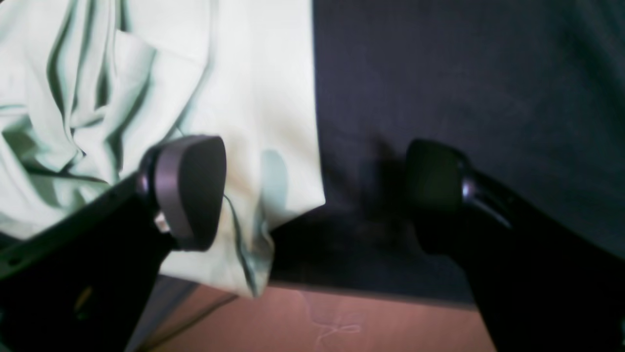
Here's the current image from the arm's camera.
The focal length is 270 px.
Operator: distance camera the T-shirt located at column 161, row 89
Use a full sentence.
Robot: The range from the camera to the T-shirt located at column 161, row 89 is 0.174 m.
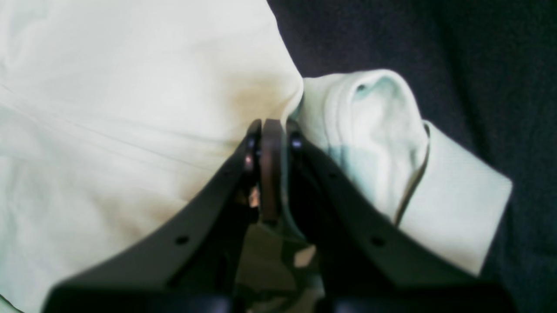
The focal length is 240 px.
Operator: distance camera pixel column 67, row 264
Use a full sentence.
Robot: The range from the camera to pixel column 67, row 264 is 0.145 m.
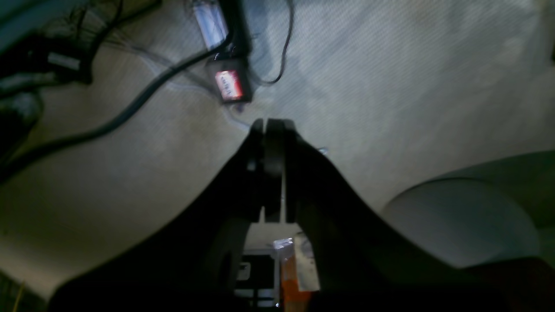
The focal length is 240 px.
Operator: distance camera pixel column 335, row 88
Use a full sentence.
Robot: The range from the camera to pixel column 335, row 88 is 0.217 m.
